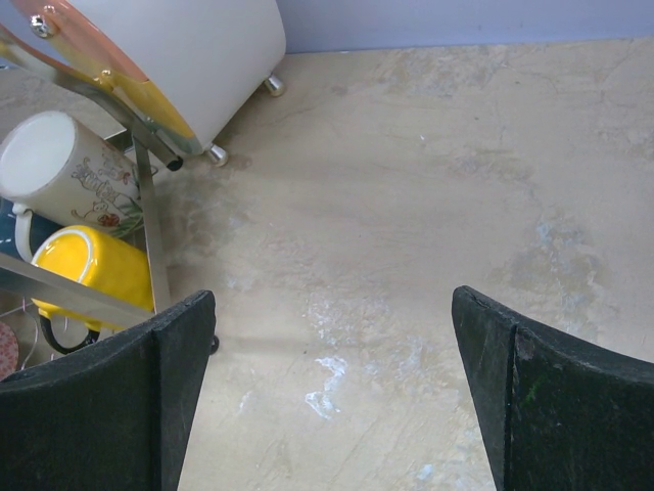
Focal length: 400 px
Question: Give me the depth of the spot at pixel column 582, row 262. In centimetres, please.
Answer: around 38.6 centimetres

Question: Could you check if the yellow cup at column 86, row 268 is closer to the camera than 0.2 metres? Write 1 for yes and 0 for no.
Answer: 0

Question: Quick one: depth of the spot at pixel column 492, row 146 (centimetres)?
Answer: around 45.3 centimetres

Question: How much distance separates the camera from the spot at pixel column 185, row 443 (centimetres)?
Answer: around 12.0 centimetres

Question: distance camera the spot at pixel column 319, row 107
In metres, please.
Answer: around 0.531 metres

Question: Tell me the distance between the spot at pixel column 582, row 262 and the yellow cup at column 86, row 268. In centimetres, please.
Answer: around 46.0 centimetres

